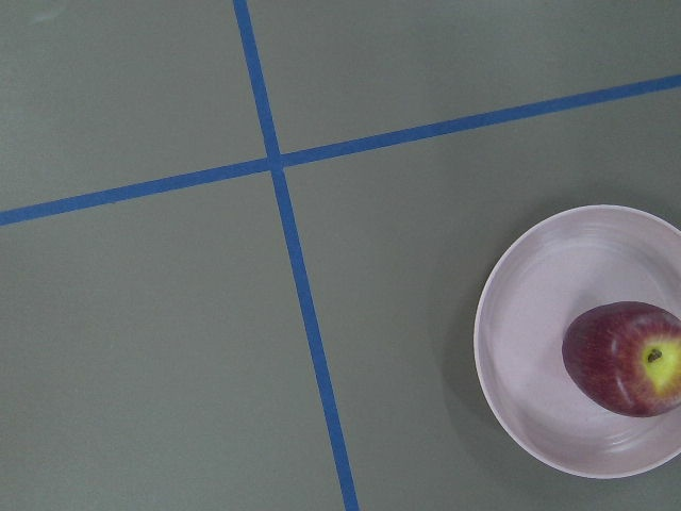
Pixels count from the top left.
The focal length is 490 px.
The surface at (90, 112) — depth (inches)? It's roughly 14.5 in from the lens.
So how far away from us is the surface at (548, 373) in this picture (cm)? It's roughly 37.9 cm from the lens.
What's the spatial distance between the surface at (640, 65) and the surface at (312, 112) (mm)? It comes to 268 mm.
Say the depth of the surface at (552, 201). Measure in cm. 38.9 cm from the camera.
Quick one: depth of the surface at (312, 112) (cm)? Looks like 38.0 cm.
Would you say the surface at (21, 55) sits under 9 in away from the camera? No.
